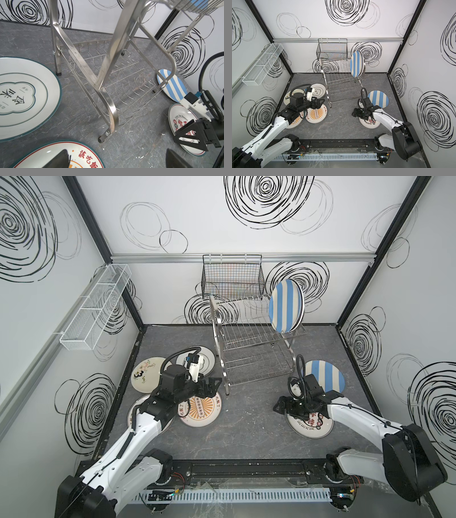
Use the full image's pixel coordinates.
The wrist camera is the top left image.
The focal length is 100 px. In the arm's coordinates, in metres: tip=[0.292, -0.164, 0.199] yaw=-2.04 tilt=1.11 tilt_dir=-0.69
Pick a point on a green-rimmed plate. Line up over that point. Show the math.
Green-rimmed plate: at (13, 98)
Spot straight below the gripper: (84, 164)
Gap right in the image ≈ -0.183 m
Gap up in the image ≈ 0.122 m
Image right, in the arm's axes = (cos(yaw), sin(yaw)) = (cos(-2.04), sin(-2.04)) = (-0.452, -0.892)
Image up, in the arm's axes = (-sin(yaw), cos(yaw)) = (0.892, -0.452)
Move = gap right * image right + gap up * image up = -0.183 * (-0.452, -0.892) + 0.122 * (0.892, -0.452) = (0.192, 0.108) m
Goal = tip + move = (0.292, -0.164) + (0.192, 0.108) = (0.484, -0.056) m
Length of the move = sqrt(0.192^2 + 0.108^2) = 0.220 m
Lined up before moving (within 0.02 m)? 0.220 >= 0.02, so no
